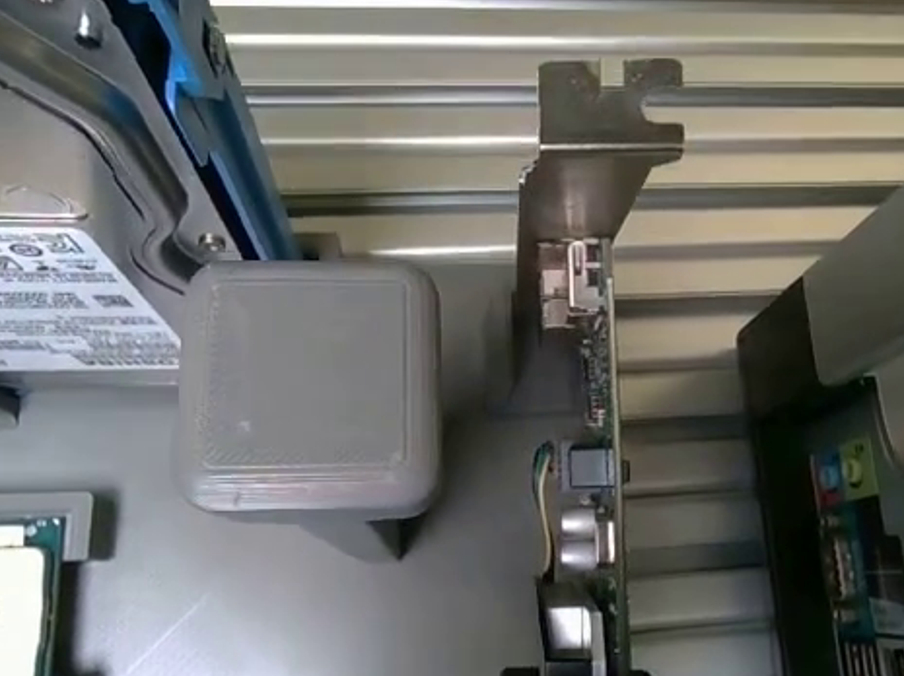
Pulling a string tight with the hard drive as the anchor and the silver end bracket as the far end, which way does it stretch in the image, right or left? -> right
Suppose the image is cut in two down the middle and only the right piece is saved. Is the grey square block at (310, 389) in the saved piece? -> no
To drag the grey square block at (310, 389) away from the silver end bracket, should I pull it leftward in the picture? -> yes
